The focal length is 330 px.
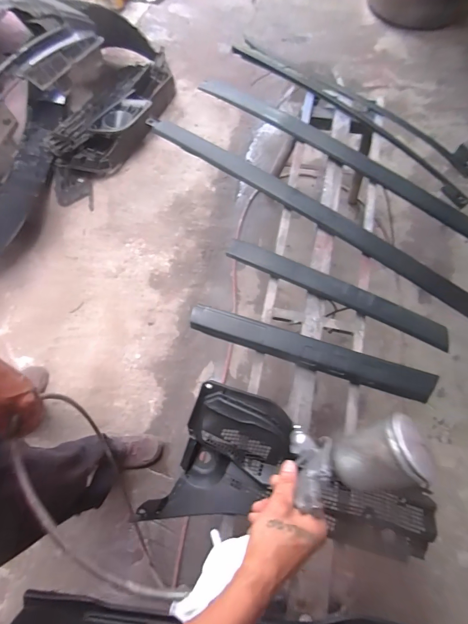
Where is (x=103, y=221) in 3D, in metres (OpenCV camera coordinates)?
(-0.569, -0.393, 1.426)

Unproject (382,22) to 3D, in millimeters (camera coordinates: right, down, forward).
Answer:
(852, -1662, 1876)

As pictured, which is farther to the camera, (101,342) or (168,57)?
(168,57)

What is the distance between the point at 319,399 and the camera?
4.159 feet

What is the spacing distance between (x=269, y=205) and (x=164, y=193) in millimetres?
485

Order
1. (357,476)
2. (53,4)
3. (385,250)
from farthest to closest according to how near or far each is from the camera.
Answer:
(53,4) → (385,250) → (357,476)

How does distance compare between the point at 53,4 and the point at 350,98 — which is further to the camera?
the point at 53,4

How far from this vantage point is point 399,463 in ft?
1.274

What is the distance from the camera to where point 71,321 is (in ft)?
4.195

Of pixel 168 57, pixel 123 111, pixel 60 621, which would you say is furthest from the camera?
pixel 168 57

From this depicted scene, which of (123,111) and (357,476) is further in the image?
(123,111)

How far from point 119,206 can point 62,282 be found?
41.5 cm

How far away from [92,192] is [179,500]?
1.309 meters

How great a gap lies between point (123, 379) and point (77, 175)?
91.5 centimetres

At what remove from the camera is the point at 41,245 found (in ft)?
4.536

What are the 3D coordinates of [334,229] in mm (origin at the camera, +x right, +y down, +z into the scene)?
(280, -231, 910)

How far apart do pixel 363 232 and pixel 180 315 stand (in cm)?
75.9

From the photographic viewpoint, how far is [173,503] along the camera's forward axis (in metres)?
0.710

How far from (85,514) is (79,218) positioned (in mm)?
1137

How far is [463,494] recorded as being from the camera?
1157mm

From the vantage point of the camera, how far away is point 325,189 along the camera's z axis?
970 mm

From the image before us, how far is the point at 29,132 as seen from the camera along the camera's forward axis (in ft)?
4.660

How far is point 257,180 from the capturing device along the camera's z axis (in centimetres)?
97.2
